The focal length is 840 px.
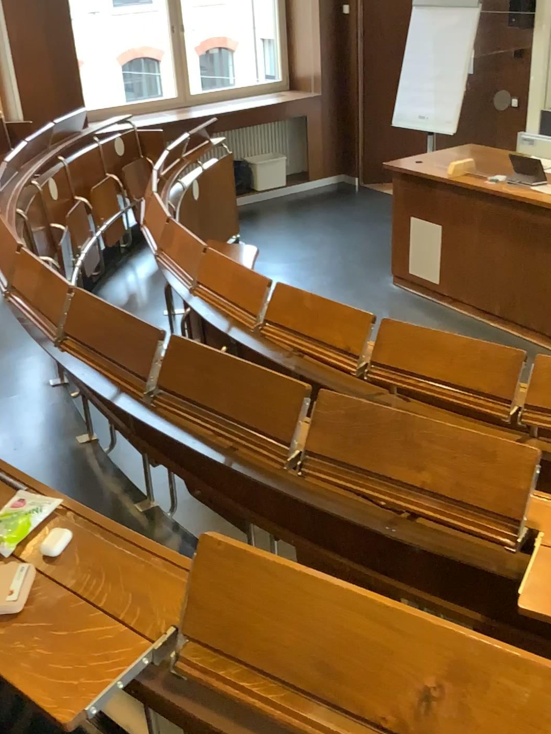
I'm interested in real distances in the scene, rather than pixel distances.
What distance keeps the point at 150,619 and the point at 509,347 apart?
1.72 metres

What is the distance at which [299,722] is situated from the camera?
1.14m

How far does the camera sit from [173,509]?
3345mm

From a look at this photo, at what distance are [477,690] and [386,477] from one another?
0.96 m

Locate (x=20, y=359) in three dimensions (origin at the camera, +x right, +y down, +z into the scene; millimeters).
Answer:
(-1408, -40, 4626)

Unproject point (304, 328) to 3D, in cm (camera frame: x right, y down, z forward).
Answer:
(11, -15, 318)

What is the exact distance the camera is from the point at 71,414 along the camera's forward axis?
13.2ft

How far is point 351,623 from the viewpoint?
1.10 meters

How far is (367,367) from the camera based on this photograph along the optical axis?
295 cm

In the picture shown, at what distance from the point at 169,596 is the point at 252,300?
2.19 meters

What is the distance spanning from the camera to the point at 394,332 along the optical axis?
2861 mm

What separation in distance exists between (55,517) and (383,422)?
79cm

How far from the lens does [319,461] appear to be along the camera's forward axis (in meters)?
2.07

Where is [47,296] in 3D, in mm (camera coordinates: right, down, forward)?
(-821, -254, 3032)

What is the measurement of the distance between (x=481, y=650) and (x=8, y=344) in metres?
4.19

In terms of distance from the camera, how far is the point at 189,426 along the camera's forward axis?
2436 mm

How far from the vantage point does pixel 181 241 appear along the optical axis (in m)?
4.08
